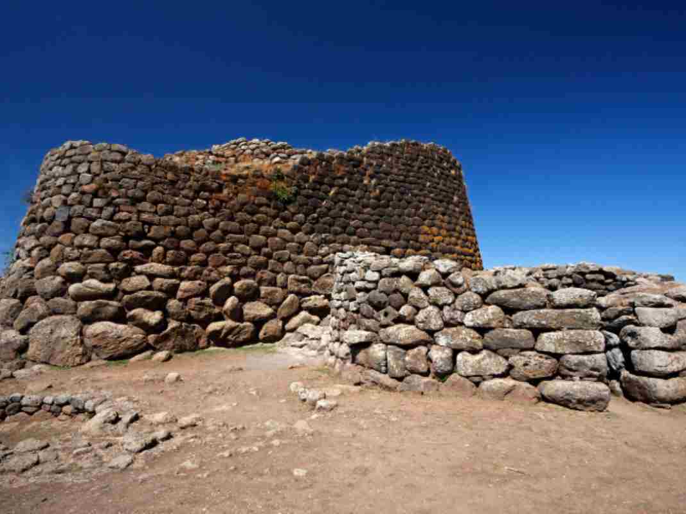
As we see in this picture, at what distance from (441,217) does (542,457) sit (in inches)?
367

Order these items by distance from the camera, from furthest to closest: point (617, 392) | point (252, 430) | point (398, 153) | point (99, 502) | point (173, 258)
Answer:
point (398, 153), point (173, 258), point (617, 392), point (252, 430), point (99, 502)

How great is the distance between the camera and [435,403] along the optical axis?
171 inches

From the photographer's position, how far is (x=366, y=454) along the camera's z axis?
3.09 meters

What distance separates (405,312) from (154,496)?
11.2 feet

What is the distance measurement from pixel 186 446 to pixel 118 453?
513 millimetres

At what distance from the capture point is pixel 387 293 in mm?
5416

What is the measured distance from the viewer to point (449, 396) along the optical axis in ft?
14.7

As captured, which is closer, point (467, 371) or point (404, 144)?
point (467, 371)

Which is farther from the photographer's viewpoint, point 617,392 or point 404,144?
point 404,144

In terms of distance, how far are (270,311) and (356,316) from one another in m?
2.98

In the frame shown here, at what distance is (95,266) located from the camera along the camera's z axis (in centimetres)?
683

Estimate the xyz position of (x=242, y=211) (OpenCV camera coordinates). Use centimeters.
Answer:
(-225, -102, 852)

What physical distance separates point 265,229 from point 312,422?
5614 millimetres

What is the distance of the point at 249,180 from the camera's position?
8.78 m

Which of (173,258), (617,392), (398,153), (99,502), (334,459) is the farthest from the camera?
(398,153)

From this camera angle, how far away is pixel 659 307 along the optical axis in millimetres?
4427

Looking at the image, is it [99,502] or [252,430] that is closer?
[99,502]

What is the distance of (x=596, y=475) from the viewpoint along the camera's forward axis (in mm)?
2732

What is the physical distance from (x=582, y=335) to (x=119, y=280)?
7260 mm

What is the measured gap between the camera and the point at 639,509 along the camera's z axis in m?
2.33

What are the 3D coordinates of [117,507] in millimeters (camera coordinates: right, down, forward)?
(-1403, 1561, 2386)

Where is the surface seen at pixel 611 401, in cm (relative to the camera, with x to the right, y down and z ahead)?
(298, 160, 422)
